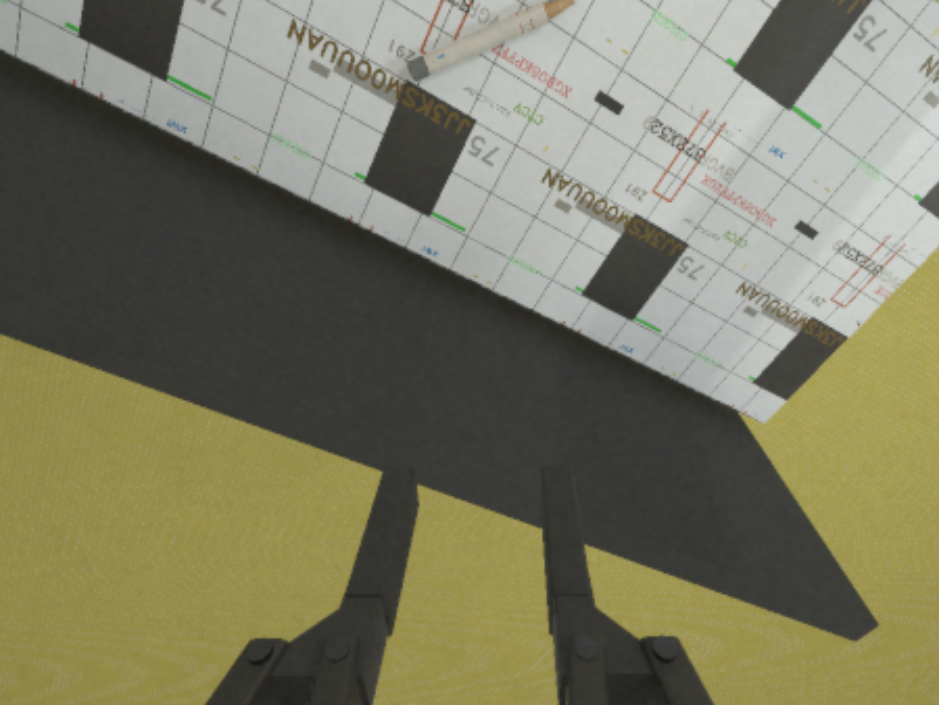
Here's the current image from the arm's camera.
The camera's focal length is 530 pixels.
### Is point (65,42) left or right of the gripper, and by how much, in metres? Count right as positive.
-0.250

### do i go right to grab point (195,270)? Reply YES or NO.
NO.

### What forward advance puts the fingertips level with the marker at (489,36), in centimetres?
23.7

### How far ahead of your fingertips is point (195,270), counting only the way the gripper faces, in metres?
0.142

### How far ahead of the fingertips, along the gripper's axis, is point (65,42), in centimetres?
23.9

